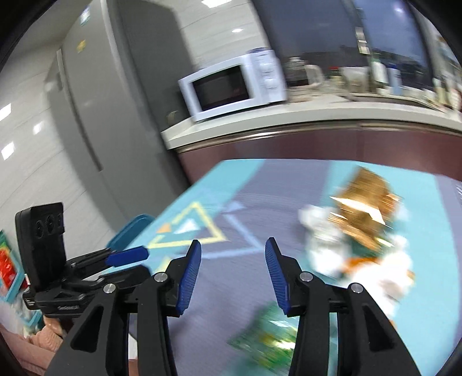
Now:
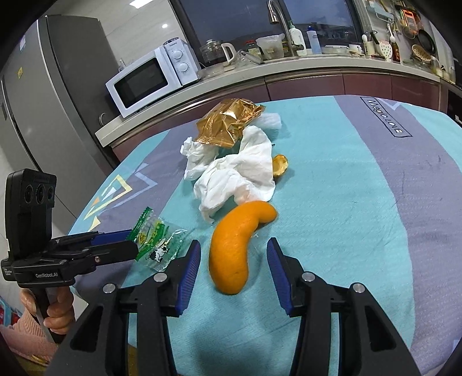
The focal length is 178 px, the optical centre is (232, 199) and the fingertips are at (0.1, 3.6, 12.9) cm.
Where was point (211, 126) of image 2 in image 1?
[352, 214]
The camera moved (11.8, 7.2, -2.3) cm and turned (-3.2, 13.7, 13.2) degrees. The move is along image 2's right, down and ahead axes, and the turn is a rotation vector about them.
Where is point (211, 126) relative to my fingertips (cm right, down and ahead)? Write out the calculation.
In image 1: (352, 214)
Lens distortion: too large to triangulate
Estimated depth ~ 21.1 cm
Right of the camera ~ -2.6 cm
Down from the camera ~ -9.3 cm
Offset = (right, down, depth) - fingertips = (-2.6, -9.3, 21.1) - (0.1, 3.6, 12.9) = (-2.7, -12.9, 8.2) cm
Is that point where the fingertips would close? no
